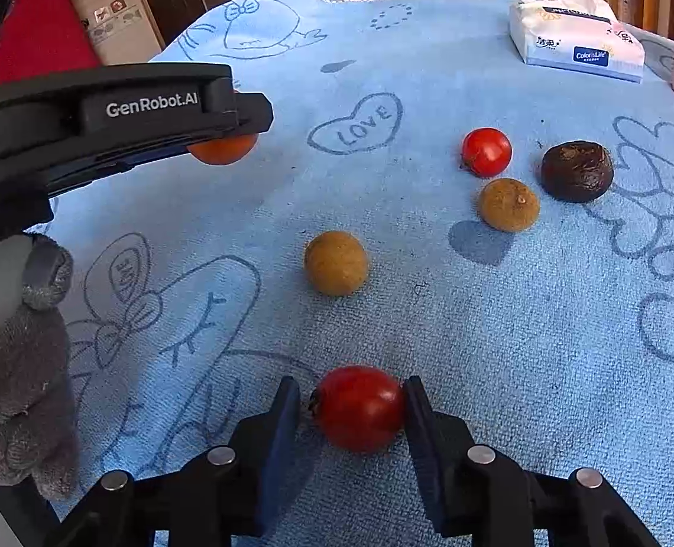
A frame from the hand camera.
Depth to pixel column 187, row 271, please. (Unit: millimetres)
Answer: Around 187 mm
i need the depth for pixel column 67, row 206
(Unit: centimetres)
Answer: Around 27.2 cm
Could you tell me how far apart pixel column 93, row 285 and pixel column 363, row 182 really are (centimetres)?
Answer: Around 18.5 cm
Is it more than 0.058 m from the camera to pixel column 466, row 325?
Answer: Yes
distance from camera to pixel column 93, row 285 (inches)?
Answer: Around 8.0 in
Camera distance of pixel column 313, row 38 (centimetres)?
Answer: Around 40.0 cm
